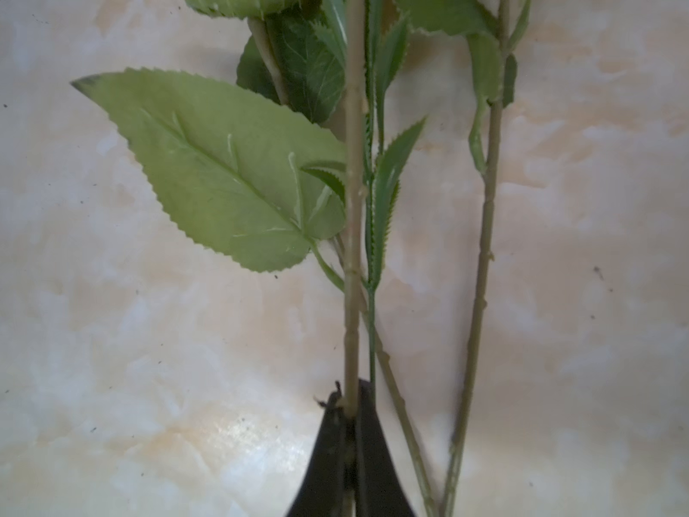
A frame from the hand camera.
Please give distance of point (645,381) from point (224,346). (in centimetres) Round it. 17 centimeters
how far away is point (520,214) from the camera in this shot
(in centimetres) Round it. 12 centimeters
How far off is point (149,314) from point (520,214) in centimetres? Round it. 17 centimeters
From this vantage point, how far off is point (645,381) in centimetres? Round it. 11 centimeters
What is the depth value of point (292,405) in centimetres? Round it. 13 centimeters
